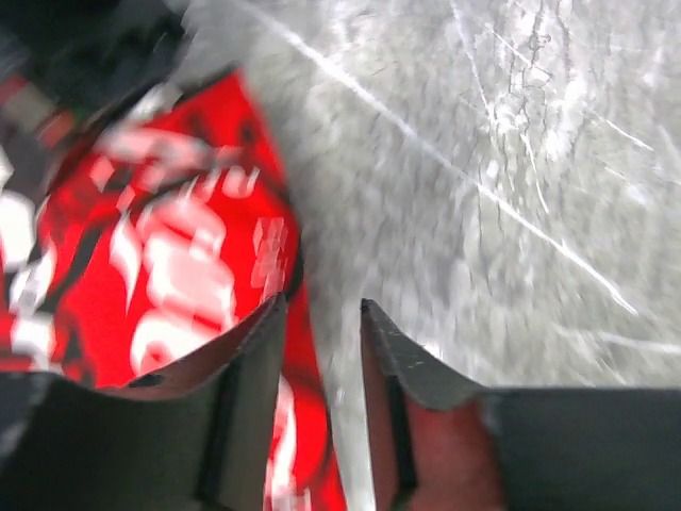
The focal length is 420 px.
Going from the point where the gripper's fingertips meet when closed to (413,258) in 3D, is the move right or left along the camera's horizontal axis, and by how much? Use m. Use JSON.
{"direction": "right", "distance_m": 0.047}

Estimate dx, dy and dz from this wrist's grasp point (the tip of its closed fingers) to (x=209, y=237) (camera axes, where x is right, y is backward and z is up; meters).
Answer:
(-0.057, -0.053, 0.028)

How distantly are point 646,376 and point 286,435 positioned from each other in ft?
0.67

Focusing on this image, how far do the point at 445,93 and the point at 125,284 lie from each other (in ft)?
0.65

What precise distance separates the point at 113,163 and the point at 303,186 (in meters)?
0.09

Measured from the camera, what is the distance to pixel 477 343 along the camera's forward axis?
0.757 ft

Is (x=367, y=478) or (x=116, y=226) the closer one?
(x=116, y=226)

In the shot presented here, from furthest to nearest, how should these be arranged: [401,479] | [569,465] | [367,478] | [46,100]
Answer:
[367,478]
[46,100]
[401,479]
[569,465]

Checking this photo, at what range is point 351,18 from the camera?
0.23 m

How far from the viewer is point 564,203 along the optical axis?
0.23 metres

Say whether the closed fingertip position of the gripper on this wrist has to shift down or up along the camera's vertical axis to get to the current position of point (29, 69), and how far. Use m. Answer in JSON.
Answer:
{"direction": "up", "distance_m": 0.070}

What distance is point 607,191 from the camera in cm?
23.4

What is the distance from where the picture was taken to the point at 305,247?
0.23m

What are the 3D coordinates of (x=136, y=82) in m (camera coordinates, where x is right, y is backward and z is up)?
(-0.070, -0.143, 0.061)

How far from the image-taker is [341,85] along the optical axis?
23.0 cm

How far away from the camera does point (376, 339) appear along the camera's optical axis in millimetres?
105

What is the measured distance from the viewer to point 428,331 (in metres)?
0.23

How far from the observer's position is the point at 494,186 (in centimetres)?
23.2

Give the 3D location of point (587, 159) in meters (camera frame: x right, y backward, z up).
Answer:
(0.141, -0.234, 0.056)

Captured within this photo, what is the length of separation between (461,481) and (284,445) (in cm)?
17.7

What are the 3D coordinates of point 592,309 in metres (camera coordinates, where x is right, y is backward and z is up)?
(0.143, -0.233, -0.029)

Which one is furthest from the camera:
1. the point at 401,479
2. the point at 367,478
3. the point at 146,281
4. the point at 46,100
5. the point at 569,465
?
the point at 367,478

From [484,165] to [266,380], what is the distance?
0.577 ft

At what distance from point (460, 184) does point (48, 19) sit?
0.625ft

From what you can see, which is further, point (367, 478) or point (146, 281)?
point (367, 478)

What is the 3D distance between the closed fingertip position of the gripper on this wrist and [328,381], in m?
0.09

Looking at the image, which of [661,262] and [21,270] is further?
[661,262]
